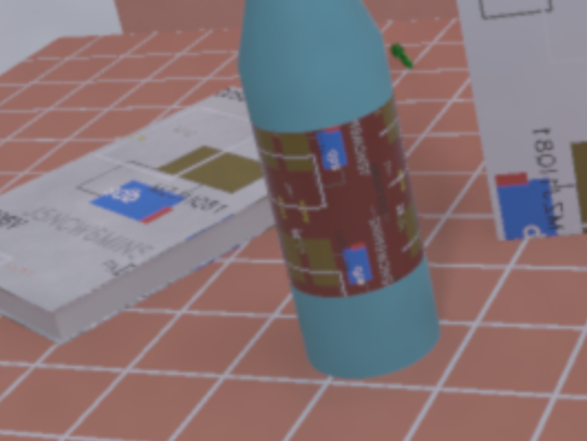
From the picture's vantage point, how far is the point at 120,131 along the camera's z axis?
3.093ft

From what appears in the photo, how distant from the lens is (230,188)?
2.531 feet

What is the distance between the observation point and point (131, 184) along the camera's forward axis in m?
0.807

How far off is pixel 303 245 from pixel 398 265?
0.040m

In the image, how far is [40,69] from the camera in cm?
110.2

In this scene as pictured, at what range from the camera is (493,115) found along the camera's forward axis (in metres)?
0.661

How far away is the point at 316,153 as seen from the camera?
0.563 metres

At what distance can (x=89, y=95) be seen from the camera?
1.021 metres

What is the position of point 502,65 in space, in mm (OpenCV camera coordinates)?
(95, -71, 648)

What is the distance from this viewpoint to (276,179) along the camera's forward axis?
57.9cm

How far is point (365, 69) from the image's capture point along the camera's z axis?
0.556m

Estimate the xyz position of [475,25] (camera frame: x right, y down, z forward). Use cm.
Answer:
(8.2, -8.9, 64.2)

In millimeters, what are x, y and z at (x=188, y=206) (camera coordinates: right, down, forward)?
(-55, -8, 762)
